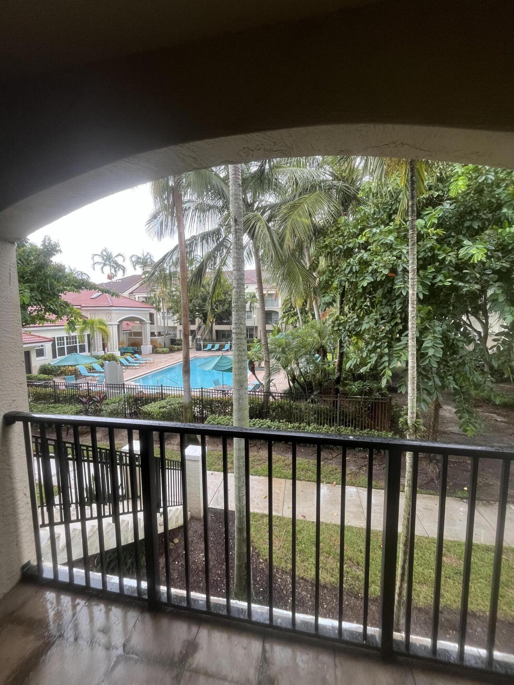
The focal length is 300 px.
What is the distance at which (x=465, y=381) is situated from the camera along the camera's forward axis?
4.01m

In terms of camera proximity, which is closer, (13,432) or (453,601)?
(13,432)

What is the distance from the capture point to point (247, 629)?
1.26m

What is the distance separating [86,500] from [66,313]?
3.53 m

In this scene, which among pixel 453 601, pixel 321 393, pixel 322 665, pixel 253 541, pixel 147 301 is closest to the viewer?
pixel 322 665

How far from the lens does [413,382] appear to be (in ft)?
9.88

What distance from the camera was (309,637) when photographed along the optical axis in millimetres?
1220

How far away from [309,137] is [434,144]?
44 cm

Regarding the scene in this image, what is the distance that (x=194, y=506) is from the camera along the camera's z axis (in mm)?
4223

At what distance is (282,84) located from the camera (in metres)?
1.03

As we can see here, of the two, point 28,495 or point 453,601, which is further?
point 453,601

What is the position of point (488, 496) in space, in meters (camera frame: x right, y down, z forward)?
(3.53, 2.35, 4.64)

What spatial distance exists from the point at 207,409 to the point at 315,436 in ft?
22.1

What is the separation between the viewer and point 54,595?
4.74 ft

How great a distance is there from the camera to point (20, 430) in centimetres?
154

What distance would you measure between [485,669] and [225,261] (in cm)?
701

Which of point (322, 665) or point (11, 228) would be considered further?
point (11, 228)

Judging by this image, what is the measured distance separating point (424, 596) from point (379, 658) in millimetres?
2448

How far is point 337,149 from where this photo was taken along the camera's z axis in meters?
1.17

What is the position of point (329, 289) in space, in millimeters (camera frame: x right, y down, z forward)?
(1248, -913, 5199)

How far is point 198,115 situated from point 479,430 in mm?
5250

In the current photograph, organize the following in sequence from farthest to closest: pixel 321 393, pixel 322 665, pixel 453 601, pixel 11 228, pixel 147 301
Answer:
pixel 147 301 → pixel 321 393 → pixel 453 601 → pixel 11 228 → pixel 322 665

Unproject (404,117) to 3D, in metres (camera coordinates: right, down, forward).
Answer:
(0.47, -0.72, 0.97)
